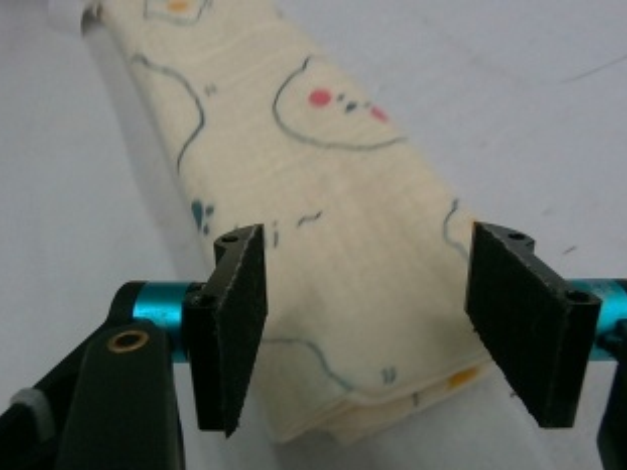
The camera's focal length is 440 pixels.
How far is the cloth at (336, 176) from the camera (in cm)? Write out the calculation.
Real size: about 6.3 cm
Opposite edges: (201, 232), (410, 146)
Apparent size = sqrt((410 - 201)^2 + (232 - 146)^2) = 226 px
Distance = focal length * real size / apparent size = 440 * 6.3 / 226 = 12.3 cm
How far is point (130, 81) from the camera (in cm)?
20.4
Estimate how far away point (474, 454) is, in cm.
10.4
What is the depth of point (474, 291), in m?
0.089
